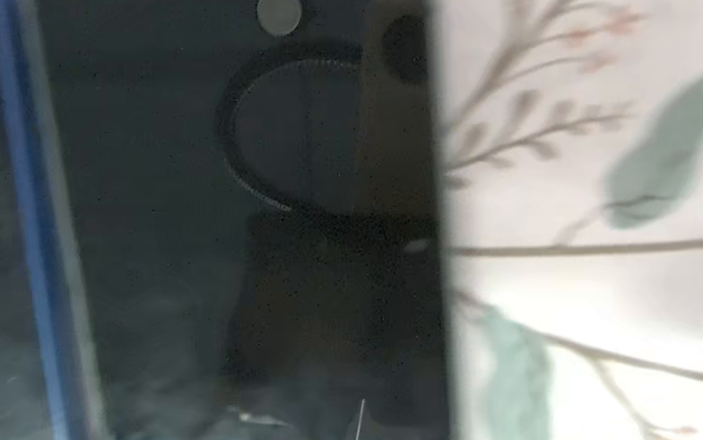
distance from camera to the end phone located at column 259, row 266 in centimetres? about 11.2 cm
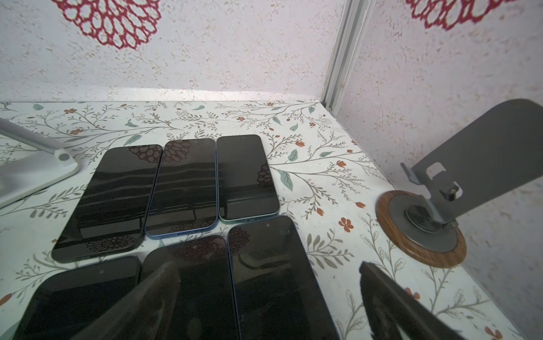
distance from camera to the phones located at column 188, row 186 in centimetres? about 23.1 cm
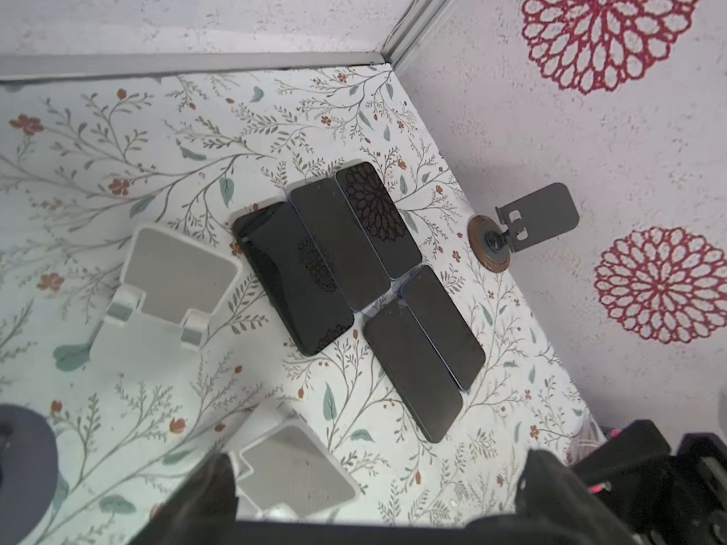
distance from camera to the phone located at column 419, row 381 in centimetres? about 43.6 cm
